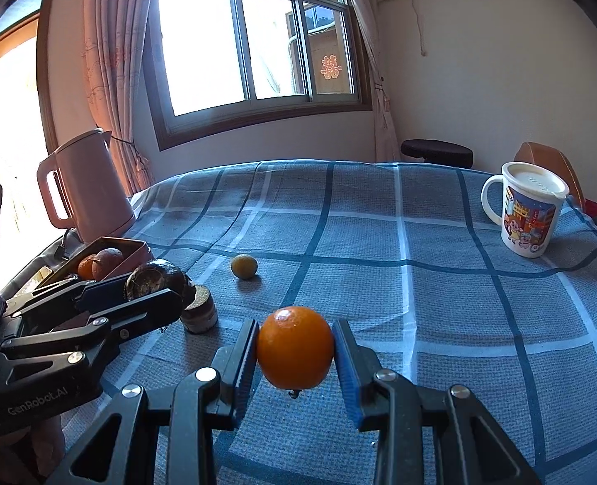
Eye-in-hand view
lens-to-small jar at (x=200, y=313) distance (centimetres) = 18.9
depth of the small yellow fruit at (x=244, y=266) (centimetres) = 25.2
camera range to the dark brown fruit at (x=158, y=280) (centimetres) = 13.1
distance between the small jar at (x=200, y=313) and the dark brown fruit at (x=158, y=280) (centimetres) = 6.8
